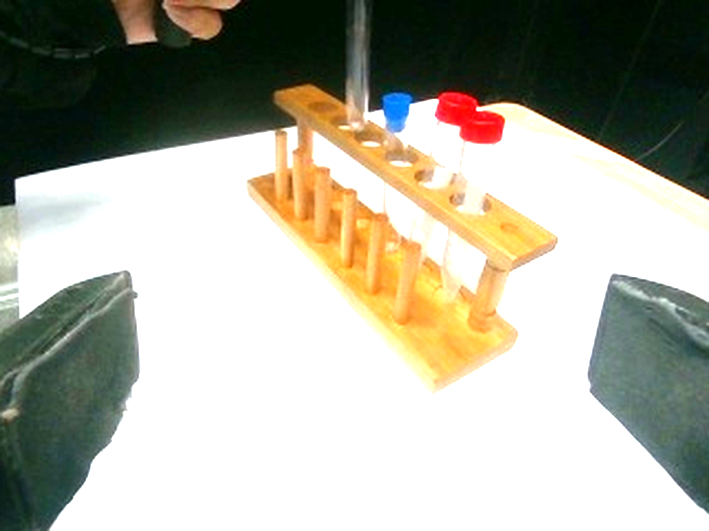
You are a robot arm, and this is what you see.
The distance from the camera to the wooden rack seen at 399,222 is 13.2 inches.
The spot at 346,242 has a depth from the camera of 12.5 inches.
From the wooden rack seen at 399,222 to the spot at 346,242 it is 1.7 inches.
